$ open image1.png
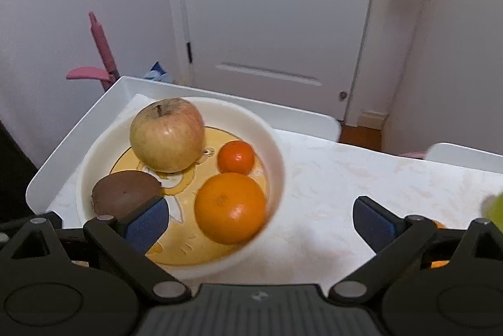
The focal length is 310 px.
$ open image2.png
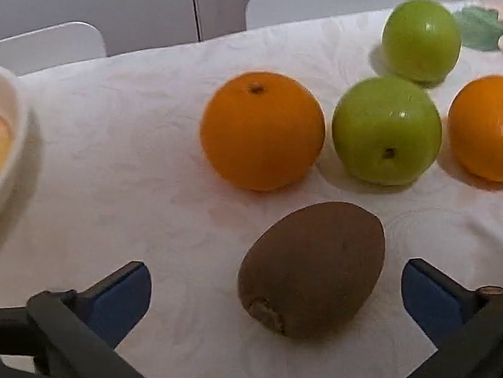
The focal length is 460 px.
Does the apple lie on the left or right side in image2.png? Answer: right
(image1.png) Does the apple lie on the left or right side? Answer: left
